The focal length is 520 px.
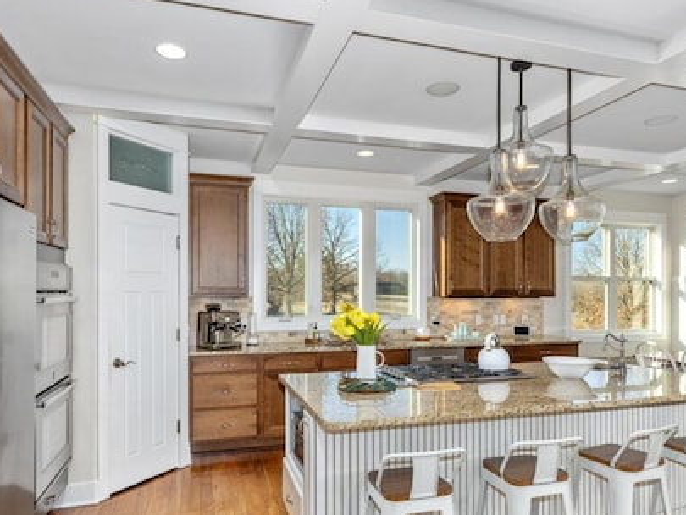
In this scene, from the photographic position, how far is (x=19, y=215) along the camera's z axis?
218 cm

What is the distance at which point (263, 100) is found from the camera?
3555mm

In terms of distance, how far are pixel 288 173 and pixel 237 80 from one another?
6.39 feet

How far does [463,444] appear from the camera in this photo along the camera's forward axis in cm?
241

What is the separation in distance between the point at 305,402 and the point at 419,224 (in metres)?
3.58

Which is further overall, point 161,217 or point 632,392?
point 161,217

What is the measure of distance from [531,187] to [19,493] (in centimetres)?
269

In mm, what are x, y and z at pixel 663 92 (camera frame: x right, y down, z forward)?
(2044, -1046, 3382)

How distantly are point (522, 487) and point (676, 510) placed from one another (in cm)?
144

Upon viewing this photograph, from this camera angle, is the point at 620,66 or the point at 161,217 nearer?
the point at 620,66

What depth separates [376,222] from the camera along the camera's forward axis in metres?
5.47

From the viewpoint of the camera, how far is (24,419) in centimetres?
218

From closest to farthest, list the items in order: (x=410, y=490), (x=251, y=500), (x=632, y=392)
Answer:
(x=410, y=490) < (x=632, y=392) < (x=251, y=500)

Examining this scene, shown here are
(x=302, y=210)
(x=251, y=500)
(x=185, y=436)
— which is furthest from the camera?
(x=302, y=210)

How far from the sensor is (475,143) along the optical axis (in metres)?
4.21

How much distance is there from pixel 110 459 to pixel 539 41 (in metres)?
3.52

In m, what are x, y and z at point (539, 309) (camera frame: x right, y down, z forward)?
(2.27, 0.61, 5.97)

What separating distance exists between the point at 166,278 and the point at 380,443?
2.29 meters

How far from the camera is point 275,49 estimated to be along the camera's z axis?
2.84 meters

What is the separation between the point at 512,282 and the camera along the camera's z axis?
5.53 metres

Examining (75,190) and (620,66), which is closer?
(620,66)

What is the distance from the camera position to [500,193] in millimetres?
2734

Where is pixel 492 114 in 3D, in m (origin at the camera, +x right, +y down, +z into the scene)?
(1.06, -1.01, 3.78)
